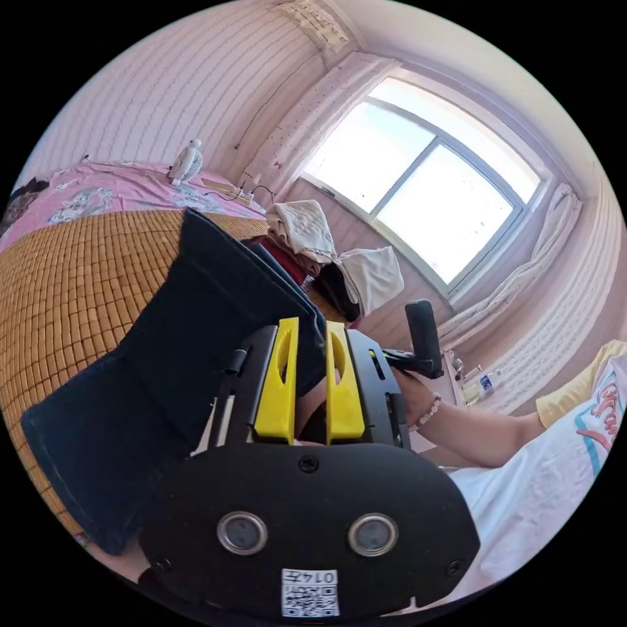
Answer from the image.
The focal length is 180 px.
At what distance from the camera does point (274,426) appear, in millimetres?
about 61mm
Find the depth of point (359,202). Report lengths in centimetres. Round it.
about 147cm
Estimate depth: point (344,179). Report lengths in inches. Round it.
about 57in
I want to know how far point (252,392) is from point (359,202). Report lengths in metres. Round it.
about 1.84m
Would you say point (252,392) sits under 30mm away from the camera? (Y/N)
N
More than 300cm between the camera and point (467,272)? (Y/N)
N
